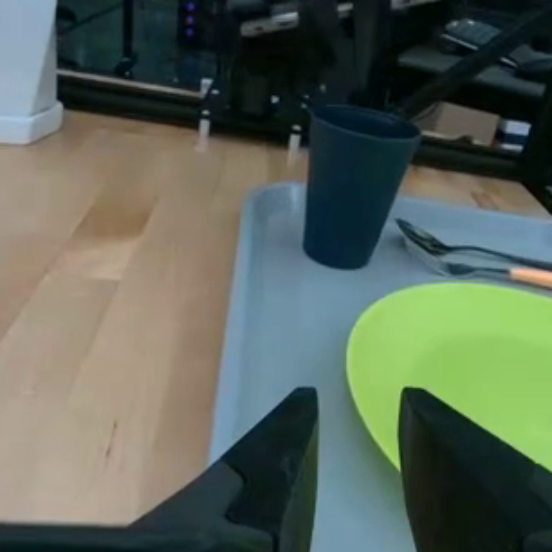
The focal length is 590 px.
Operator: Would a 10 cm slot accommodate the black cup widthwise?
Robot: Yes.
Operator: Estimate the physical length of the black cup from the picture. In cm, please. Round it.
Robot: About 12 cm.
